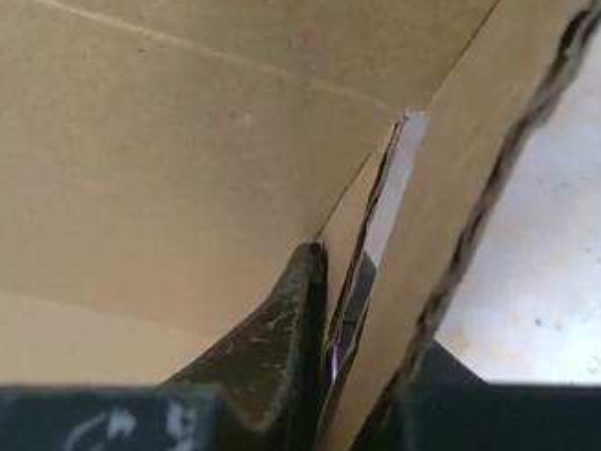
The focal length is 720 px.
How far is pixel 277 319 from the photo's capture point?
10.2cm

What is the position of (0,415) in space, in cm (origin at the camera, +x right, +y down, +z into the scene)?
(-1.4, 0.9, 3.5)

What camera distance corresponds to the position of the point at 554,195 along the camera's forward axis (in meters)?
0.282

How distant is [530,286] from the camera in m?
0.288

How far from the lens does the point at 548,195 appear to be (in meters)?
0.282

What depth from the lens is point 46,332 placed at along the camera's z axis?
0.319 metres

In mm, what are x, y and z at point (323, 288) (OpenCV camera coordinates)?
(4, 10, 118)

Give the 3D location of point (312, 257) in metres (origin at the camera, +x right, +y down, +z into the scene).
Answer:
(0.002, 0.006, 0.136)

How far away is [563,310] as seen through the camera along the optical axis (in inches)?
11.25

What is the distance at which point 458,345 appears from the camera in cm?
30.0

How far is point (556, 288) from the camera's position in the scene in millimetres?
286

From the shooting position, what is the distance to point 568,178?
0.916 feet

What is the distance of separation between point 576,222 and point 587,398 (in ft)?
0.867
